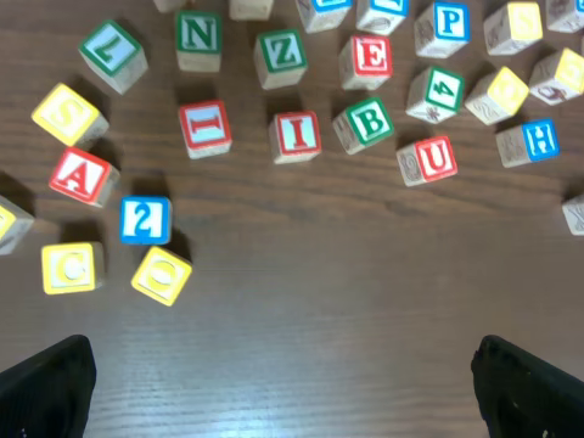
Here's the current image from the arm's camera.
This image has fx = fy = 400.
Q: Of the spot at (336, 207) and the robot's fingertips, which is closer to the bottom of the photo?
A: the robot's fingertips
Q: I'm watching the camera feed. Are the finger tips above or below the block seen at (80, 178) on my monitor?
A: below
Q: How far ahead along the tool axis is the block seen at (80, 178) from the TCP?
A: 6.5 inches
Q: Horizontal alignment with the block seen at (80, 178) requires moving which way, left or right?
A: left
